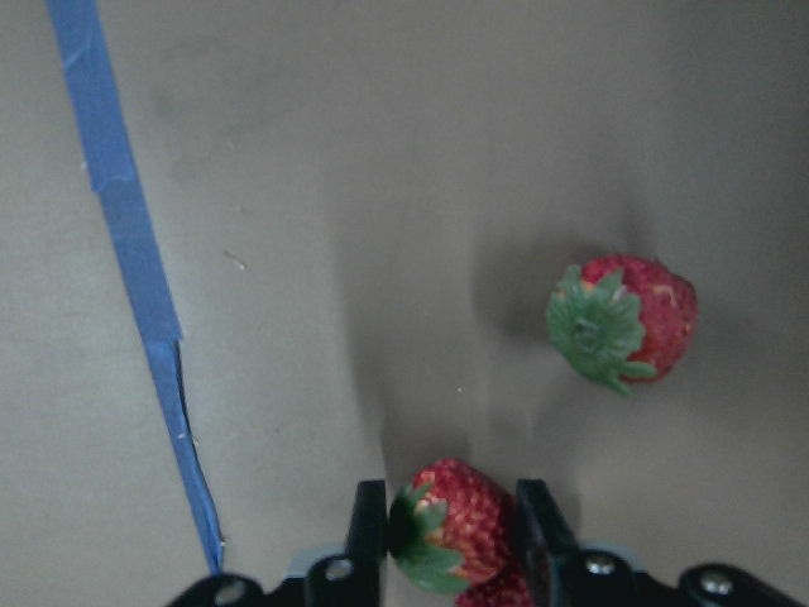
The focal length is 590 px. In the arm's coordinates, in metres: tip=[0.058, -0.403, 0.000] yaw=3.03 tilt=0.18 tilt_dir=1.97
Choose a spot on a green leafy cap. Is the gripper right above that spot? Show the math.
Green leafy cap: pixel (410, 536)
Spot straight below the gripper: (450, 516)
Error right in the image ≈ -0.013 m
Error up in the image ≈ 0.007 m (measured parallel to the ground, though from here the point appears below the landing spot)
Image right, in the arm's axes = (cos(yaw), sin(yaw)) = (cos(3.03), sin(3.03)) = (-0.994, 0.111)
Image up, in the arm's axes = (-sin(yaw), cos(yaw)) = (-0.111, -0.994)
Move = error right × image right + error up × image up = -0.013 × (-0.994, 0.111) + 0.007 × (-0.111, -0.994) = (0.012, -0.008) m
Goal = tip + move = (0.058, -0.403) + (0.012, -0.008) = (0.070, -0.411) m
Distance to move = √(0.012² + (-0.008)²) = 0.014 m
Lined up (within 0.02 m)? 0.014 < 0.02, so yes
